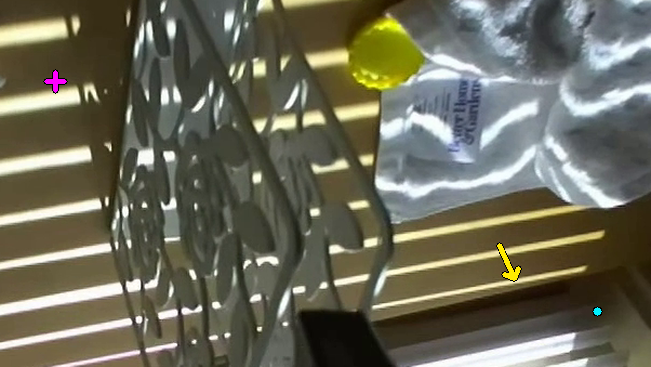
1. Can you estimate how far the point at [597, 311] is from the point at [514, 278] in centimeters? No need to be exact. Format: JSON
{"value_cm": 9}
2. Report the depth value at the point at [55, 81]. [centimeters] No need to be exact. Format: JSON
{"value_cm": 31}
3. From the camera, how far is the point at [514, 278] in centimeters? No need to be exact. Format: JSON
{"value_cm": 51}
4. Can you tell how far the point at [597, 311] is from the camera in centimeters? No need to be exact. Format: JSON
{"value_cm": 57}
